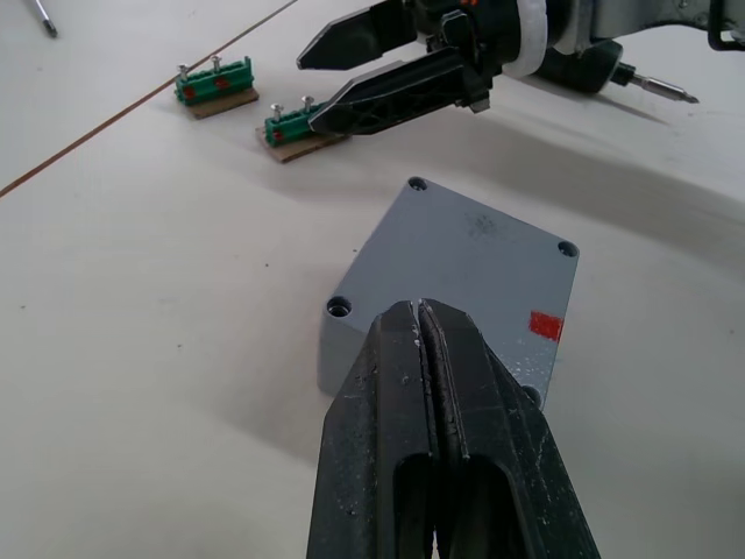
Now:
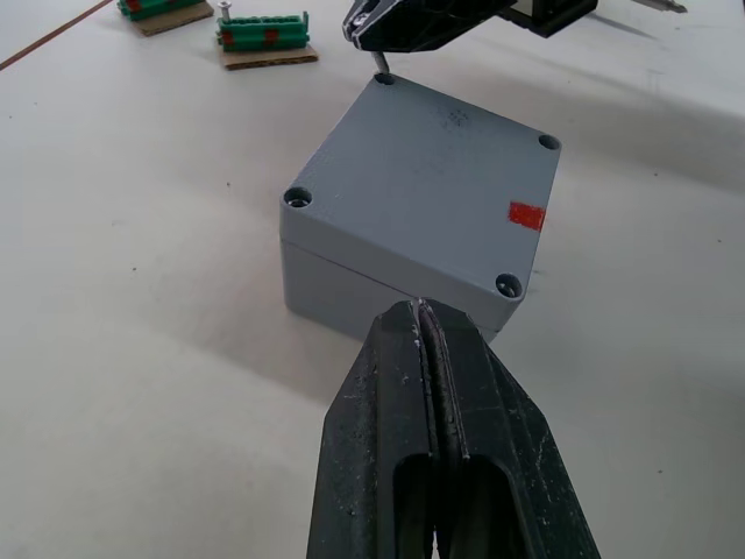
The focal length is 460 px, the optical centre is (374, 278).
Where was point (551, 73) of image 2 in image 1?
[570, 160]
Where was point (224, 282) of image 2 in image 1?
[262, 367]
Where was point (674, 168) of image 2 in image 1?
[689, 257]
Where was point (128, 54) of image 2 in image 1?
[180, 137]
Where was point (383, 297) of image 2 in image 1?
hidden
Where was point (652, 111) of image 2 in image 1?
[668, 198]
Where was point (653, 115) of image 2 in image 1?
[669, 203]
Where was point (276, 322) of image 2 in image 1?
[310, 408]
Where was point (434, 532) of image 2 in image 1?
on the gripper
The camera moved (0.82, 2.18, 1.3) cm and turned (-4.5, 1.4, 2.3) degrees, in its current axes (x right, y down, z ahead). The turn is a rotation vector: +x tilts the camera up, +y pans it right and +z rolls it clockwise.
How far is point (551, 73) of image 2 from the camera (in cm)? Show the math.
Same point in image 1: (570, 160)
Lens distortion: small
Corrected for the turn = (570, 160) rotated by (4.5, -1.4, -2.3) degrees = (556, 114)
Parallax in y = 114 - 73 = 41 px
Pixels from centre = 114 - 278 = -164 px
Depth = (focal length * move down - pixels from centre * move ahead) / parallax = (460 * 2.18 - (-164) * 1.3) / 41 = (1002.8 - (-213.2)) / 41 = 1216 / 41 = 29.7 cm
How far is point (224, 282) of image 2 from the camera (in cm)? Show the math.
Same point in image 1: (262, 367)
Lens distortion: small
Corrected for the turn = (262, 367) rotated by (4.5, -1.4, -2.3) degrees = (254, 335)
Parallax in y = 335 - 282 = 53 px
Pixels from centre = 335 - 278 = 57 px
Depth = (focal length * move down - pixels from centre * move ahead) / parallax = (460 * 2.18 - 57 * 1.3) / 53 = (1002.8 - 74.1) / 53 = 928.7 / 53 = 17.5 cm
